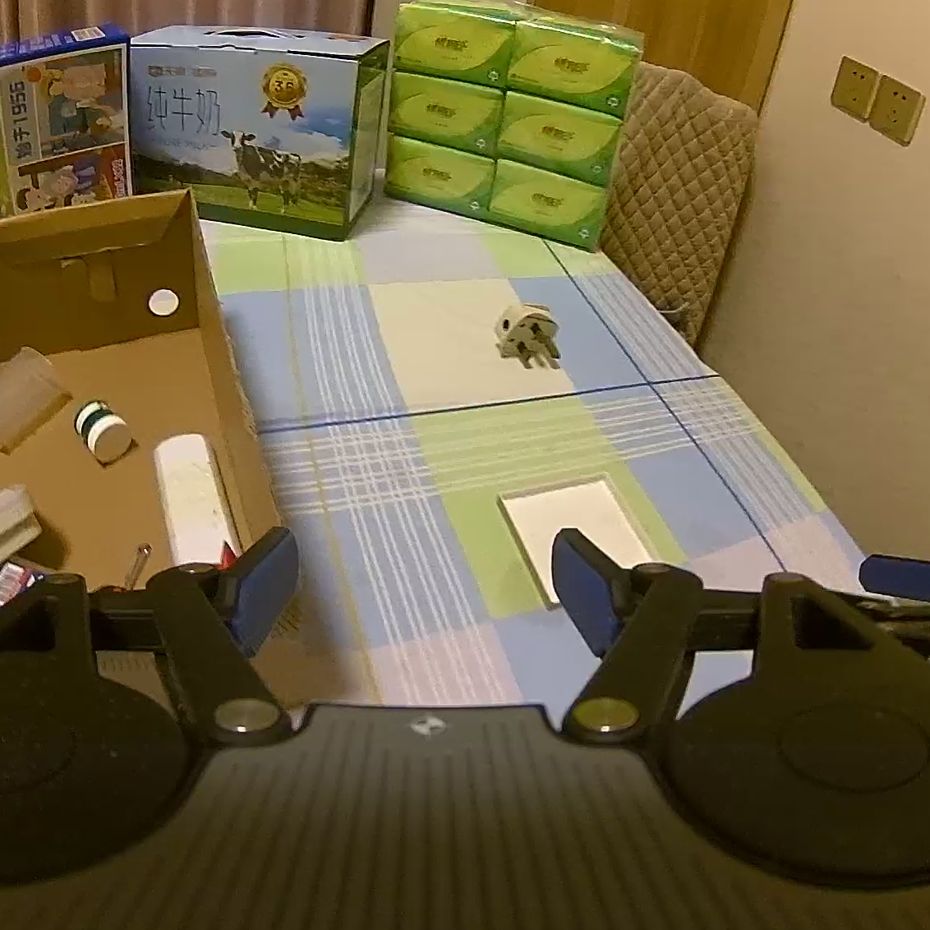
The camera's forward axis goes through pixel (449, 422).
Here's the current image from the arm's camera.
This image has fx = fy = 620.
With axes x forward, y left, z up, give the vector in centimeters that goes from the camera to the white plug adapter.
(51.0, -8.5, 4.8)
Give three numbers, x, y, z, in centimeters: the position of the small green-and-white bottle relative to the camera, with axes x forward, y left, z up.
(36.2, 21.2, -2.7)
